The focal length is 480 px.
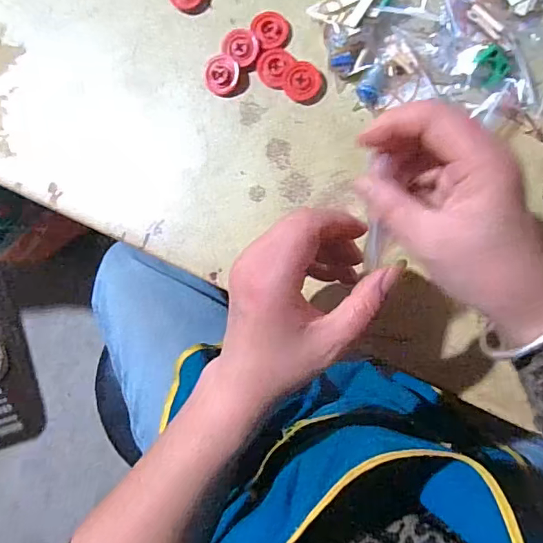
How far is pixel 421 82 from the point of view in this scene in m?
0.372

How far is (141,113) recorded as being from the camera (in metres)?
0.443

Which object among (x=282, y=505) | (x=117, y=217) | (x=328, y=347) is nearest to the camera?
(x=328, y=347)

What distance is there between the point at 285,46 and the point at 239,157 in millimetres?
104

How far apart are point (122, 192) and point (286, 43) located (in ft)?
0.639

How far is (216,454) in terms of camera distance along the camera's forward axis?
322mm

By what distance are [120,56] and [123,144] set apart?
8.1 cm

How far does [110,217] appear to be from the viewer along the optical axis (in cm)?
43.8

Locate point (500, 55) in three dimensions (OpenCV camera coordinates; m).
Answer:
(0.179, -0.169, 0.361)

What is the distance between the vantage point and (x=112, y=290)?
2.048ft

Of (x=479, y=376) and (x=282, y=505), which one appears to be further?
(x=479, y=376)

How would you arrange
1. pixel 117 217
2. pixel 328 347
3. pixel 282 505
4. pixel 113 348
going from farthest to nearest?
pixel 113 348 > pixel 117 217 > pixel 282 505 > pixel 328 347

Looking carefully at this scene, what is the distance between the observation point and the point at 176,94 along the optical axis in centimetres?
43.4

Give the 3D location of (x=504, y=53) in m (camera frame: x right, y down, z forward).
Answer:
(0.183, -0.171, 0.361)

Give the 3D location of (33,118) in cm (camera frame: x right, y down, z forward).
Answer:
(-22.1, -14.4, 46.0)

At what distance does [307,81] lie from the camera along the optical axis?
0.402m

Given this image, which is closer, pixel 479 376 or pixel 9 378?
pixel 479 376

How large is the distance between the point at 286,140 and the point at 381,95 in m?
0.087

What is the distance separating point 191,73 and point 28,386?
3.621 feet

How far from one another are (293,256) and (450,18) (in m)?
0.246

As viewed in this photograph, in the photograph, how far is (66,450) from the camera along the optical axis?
128.1cm

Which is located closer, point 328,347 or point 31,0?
point 328,347

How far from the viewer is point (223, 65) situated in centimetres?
41.2
